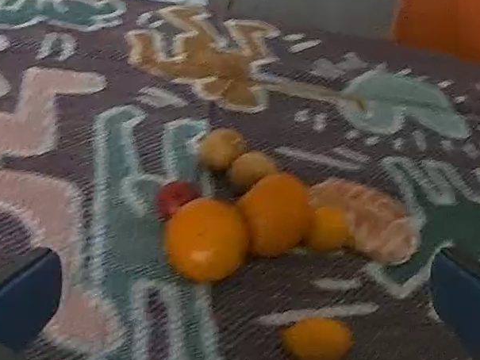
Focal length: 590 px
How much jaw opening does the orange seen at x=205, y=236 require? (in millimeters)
Probably around 39 mm.
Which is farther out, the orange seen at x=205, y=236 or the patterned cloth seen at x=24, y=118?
It's the patterned cloth.
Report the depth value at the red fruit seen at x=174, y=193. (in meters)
Maybe 0.298 m.
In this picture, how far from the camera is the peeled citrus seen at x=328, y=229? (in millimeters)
303 mm.
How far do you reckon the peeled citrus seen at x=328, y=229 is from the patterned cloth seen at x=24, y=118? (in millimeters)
Around 200 mm.
